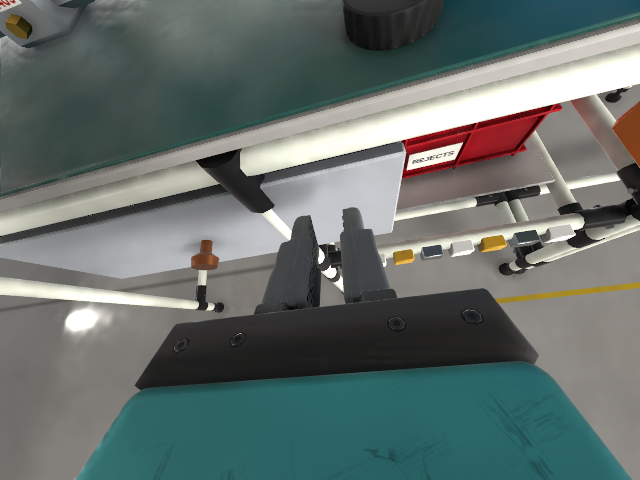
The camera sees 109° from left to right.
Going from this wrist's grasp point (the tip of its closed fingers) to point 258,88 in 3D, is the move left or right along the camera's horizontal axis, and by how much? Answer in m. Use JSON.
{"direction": "left", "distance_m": 0.043}

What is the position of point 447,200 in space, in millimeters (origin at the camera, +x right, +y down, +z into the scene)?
(284, -88, 512)

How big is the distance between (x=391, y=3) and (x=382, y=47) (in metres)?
0.016

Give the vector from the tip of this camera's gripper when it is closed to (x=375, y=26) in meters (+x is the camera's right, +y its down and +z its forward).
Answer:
(0.020, -0.098, -0.040)

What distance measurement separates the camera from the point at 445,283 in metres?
0.750

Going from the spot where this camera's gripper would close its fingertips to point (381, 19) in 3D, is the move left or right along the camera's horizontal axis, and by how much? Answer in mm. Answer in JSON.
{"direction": "right", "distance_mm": 22}

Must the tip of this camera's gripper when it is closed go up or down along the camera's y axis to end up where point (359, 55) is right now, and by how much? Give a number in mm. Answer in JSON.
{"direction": "up", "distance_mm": 93}

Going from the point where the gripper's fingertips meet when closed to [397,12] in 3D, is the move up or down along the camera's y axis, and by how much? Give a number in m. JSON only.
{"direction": "up", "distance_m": 0.098}

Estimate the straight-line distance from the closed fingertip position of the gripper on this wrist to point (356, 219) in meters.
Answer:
0.029

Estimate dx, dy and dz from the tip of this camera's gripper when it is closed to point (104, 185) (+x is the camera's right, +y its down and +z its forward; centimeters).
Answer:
(-16.1, -3.3, 1.2)

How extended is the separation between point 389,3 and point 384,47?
0.016 m

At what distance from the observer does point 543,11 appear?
106 millimetres

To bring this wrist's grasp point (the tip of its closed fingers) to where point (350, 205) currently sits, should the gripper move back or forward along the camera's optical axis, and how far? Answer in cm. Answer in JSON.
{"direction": "forward", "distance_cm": 6.2}

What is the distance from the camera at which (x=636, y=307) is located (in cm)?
62.4

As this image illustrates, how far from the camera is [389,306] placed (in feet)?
0.207

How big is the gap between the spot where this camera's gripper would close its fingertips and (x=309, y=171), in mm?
48

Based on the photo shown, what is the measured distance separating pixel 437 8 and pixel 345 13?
0.045 m

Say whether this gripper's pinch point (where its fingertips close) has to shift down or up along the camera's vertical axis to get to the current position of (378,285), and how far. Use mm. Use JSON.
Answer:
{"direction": "down", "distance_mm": 23}

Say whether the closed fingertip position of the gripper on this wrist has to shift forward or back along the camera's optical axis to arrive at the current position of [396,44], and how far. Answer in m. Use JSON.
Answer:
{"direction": "back", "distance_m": 0.035}

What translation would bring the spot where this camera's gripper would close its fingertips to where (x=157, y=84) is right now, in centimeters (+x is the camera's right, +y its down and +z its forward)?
(-12.0, -10.2, 0.7)
